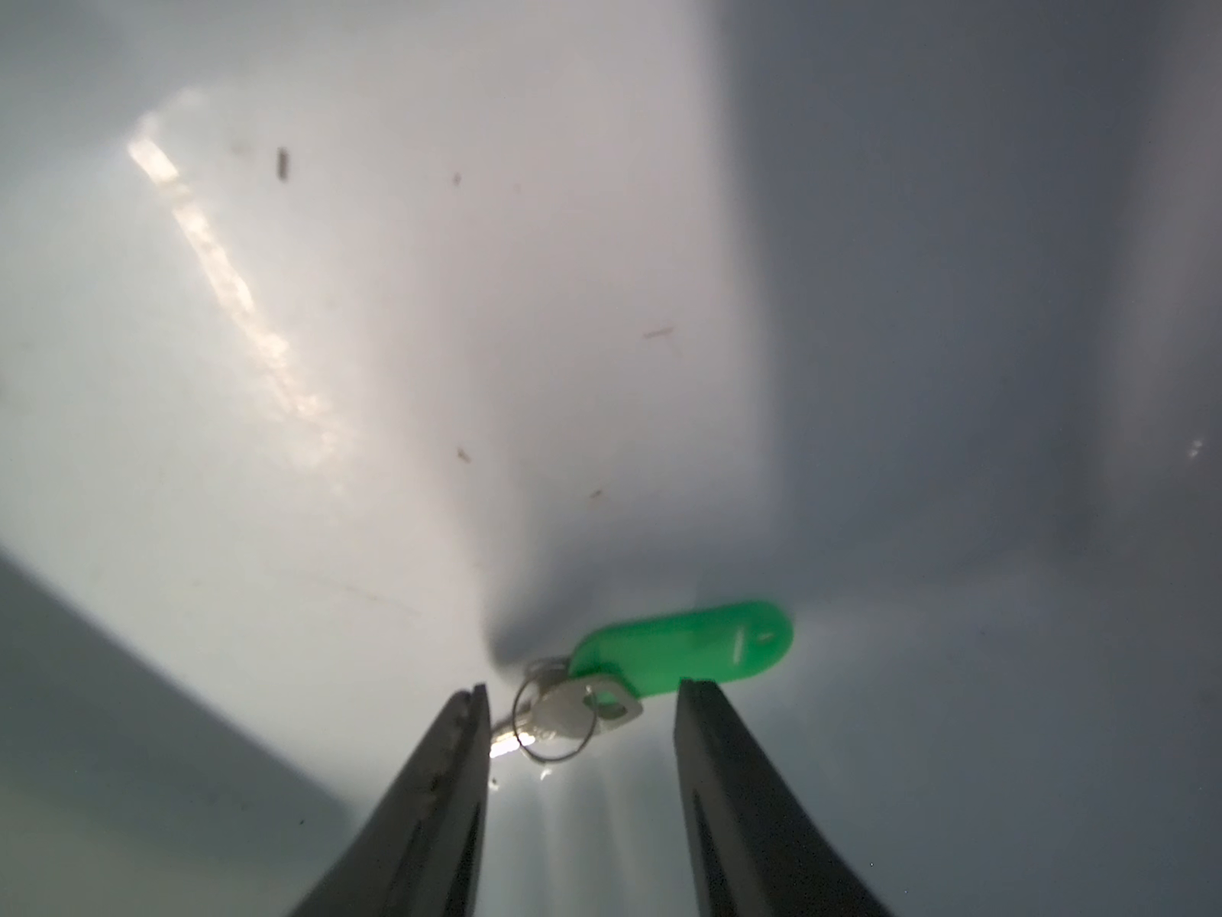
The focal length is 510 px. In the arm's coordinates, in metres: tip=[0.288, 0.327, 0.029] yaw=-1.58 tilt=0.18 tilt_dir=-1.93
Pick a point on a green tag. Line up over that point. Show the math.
Green tag: at (683, 646)
Going straight down, the gripper lands at: (582, 676)
Offset right in the picture ≈ 0.021 m
Offset up in the picture ≈ 0.005 m
Picture right, in the arm's axes = (cos(yaw), sin(yaw)) = (cos(-1.58), sin(-1.58)) = (-0.009, -1.000)
Picture up, in the arm's axes = (-sin(yaw), cos(yaw)) = (1.000, -0.009)
Move = offset right * picture right + offset up * picture up = 0.021 * (-0.009, -1.000) + 0.005 * (1.000, -0.009) = (0.005, -0.021) m
Target = tip + move = (0.288, 0.327) + (0.005, -0.021) = (0.293, 0.306) m
Distance to move = sqrt(0.005^2 + (-0.021)^2) = 0.022 m
Lined up before moving (within 0.02 m)? 0.022 >= 0.02, so no
